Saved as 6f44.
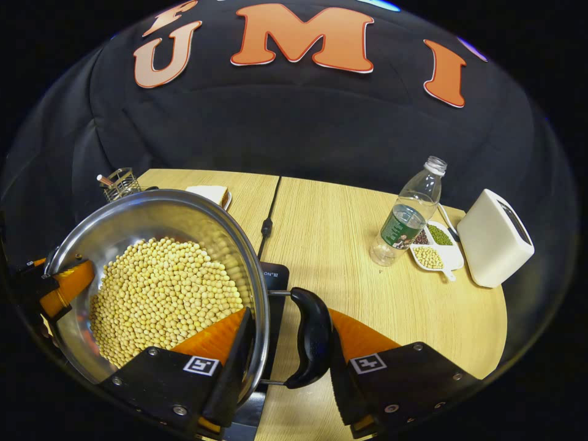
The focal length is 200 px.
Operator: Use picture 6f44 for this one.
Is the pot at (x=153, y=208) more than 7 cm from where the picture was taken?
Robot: yep
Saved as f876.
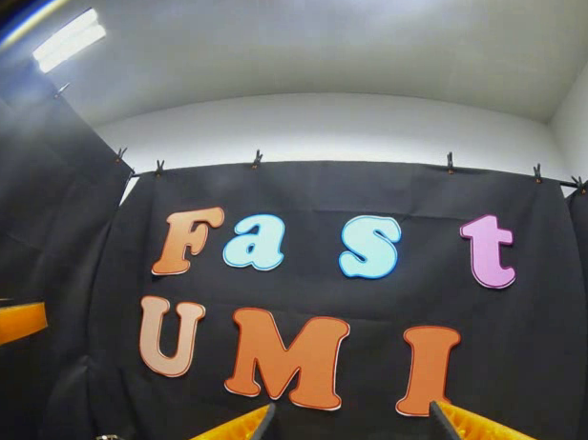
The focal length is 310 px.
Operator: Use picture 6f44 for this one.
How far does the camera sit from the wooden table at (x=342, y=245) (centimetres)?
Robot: 36.4 cm
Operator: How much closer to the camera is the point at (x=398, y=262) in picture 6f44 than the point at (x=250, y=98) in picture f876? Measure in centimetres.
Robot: 216.7 cm
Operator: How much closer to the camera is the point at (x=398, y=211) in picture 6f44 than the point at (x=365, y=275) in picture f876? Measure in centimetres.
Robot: 52.1 cm
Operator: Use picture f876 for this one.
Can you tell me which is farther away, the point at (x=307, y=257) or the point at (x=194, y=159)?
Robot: the point at (x=194, y=159)
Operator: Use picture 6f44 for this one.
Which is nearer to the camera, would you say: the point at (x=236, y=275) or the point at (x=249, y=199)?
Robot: the point at (x=236, y=275)
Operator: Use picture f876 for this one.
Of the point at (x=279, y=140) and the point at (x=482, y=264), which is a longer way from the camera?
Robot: the point at (x=279, y=140)
